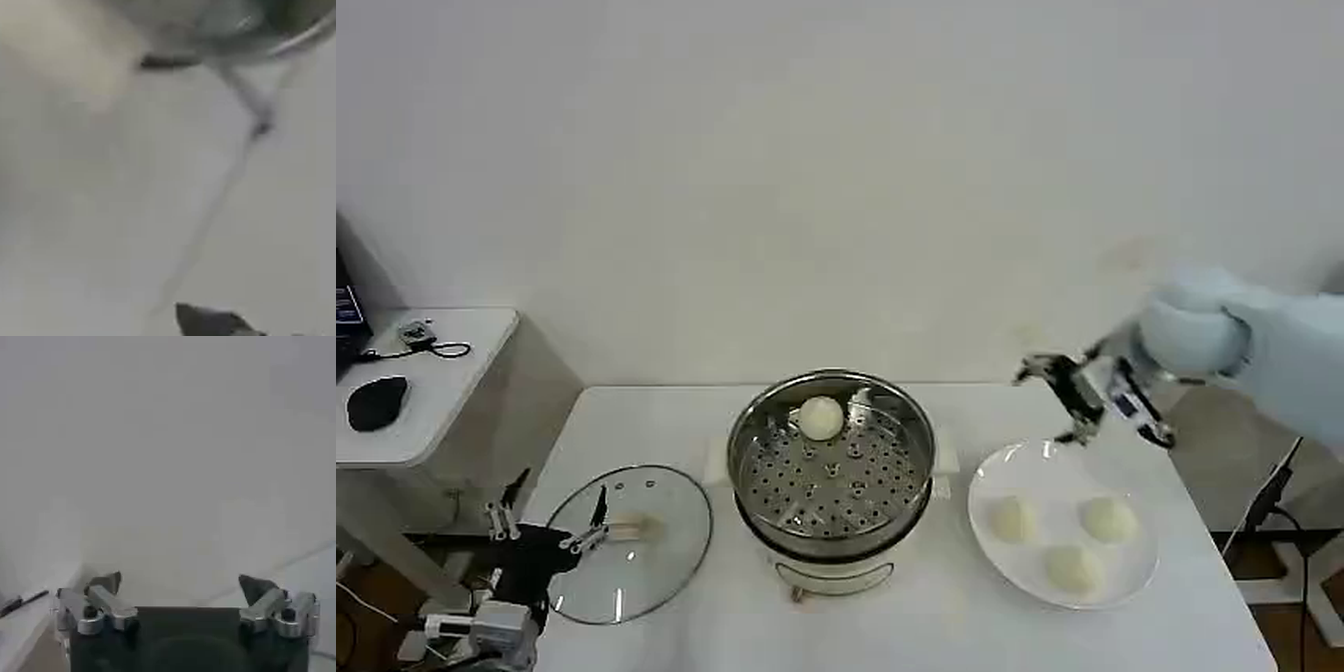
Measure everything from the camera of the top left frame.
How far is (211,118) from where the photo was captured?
0.609 m

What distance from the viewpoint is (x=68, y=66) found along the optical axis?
27.4cm

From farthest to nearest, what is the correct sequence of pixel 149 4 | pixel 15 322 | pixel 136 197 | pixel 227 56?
pixel 136 197 > pixel 15 322 > pixel 149 4 > pixel 227 56

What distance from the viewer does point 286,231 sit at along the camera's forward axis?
0.682 metres

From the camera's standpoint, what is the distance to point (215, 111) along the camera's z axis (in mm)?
612

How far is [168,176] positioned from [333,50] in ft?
0.801

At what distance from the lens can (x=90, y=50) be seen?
0.277 meters

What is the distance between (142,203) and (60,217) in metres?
0.090

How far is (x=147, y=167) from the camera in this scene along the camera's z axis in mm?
561

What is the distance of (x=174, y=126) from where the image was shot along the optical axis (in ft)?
1.896

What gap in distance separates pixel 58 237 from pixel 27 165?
0.071 meters

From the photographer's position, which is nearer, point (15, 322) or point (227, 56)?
point (227, 56)

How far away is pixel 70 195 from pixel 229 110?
0.204 m

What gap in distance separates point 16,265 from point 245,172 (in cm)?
27.2

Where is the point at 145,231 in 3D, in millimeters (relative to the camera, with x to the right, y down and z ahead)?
(-23, 60, 566)

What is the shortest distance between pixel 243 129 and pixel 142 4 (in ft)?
1.004

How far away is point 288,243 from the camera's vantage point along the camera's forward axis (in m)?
0.689

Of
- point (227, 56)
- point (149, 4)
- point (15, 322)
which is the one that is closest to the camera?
point (227, 56)

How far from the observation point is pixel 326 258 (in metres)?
0.735

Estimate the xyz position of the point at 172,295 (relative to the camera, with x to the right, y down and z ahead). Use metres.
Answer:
(0.002, 0.127, 0.594)

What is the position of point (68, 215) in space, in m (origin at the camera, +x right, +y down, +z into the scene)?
(-0.087, 0.042, 0.508)

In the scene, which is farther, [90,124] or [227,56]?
[90,124]

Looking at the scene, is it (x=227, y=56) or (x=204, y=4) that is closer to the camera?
(x=227, y=56)
